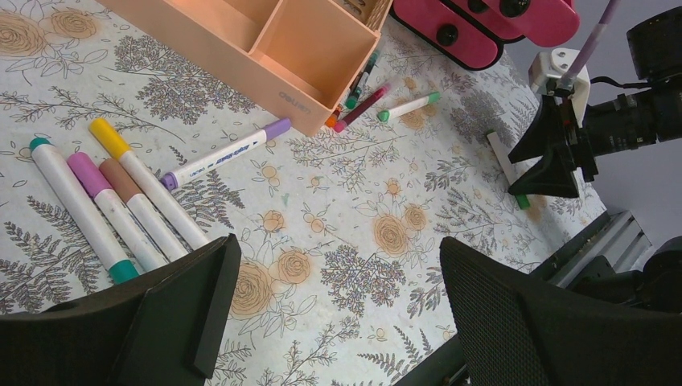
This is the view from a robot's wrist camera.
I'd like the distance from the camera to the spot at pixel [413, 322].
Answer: 11.9 in.
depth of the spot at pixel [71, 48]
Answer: Maybe 9.9 in.
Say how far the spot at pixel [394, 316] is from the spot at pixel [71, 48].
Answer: The distance is about 12.8 in.
